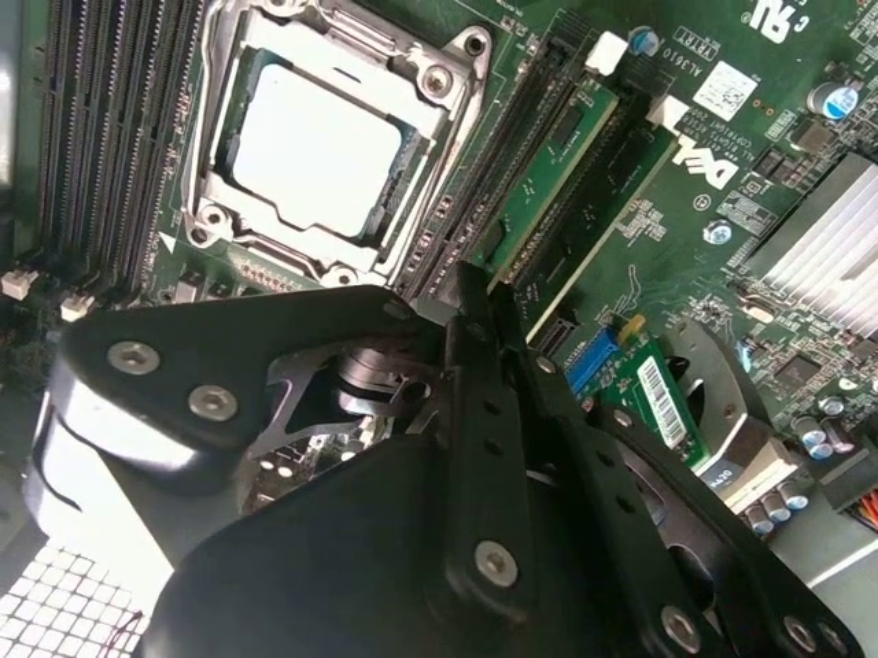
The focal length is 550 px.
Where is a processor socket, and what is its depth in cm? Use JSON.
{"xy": [336, 119], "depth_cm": 15.5}
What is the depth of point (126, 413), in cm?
6.7
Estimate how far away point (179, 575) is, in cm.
5.6
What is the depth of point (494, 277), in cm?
15.9
